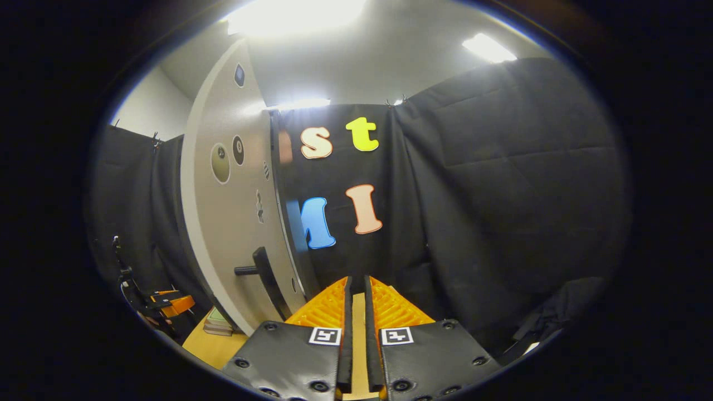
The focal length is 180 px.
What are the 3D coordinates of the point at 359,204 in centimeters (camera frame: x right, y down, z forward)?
(0.9, -0.2, 102.7)

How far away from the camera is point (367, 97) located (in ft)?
4.111

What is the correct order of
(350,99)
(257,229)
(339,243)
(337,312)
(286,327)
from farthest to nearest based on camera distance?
(350,99), (339,243), (257,229), (337,312), (286,327)

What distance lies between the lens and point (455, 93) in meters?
0.756

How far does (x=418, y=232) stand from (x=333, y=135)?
2.813 ft

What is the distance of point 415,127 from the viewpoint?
3.376ft

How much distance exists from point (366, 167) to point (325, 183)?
0.924 feet

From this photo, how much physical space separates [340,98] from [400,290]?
1.726m

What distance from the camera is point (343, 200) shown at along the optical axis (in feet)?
3.300

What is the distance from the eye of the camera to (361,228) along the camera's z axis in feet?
3.322

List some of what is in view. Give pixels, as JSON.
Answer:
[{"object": "cabinet door", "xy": [234, 223]}]

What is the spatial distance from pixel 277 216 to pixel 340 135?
2.829ft

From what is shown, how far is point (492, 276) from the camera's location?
621mm

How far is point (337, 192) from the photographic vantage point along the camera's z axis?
1.003 meters

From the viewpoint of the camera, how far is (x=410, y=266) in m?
1.015

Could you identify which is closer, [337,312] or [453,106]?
[337,312]

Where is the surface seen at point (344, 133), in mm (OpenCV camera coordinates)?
(-84, -528, 1075)

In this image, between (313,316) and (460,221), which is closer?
(313,316)
